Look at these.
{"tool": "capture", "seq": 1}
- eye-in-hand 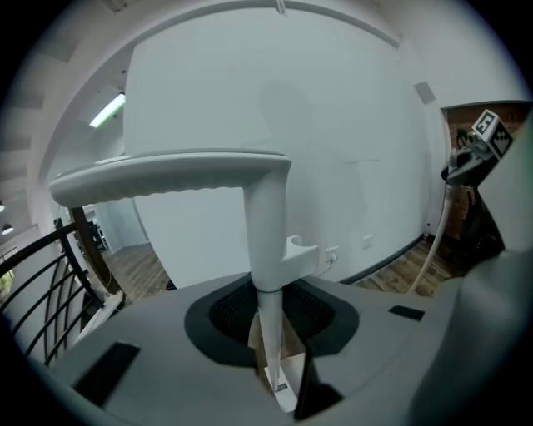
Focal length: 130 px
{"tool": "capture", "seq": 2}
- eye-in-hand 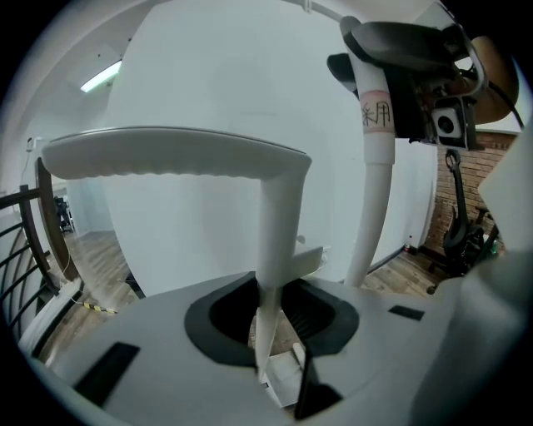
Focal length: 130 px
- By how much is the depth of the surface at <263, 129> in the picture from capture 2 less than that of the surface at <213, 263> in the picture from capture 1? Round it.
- 21 cm
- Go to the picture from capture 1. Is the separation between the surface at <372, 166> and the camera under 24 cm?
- no
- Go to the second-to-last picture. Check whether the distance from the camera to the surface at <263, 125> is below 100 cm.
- yes
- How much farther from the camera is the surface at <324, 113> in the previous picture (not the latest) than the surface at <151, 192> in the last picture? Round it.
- 10 cm
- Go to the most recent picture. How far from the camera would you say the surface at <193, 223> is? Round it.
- 44 cm
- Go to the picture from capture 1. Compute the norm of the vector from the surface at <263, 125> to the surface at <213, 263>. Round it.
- 72 cm
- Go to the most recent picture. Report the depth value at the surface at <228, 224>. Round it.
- 48 cm
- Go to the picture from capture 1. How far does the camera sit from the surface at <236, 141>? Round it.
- 48 cm
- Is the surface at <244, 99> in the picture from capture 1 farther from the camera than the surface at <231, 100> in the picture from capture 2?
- yes
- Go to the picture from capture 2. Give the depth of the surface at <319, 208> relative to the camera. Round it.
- 56 cm
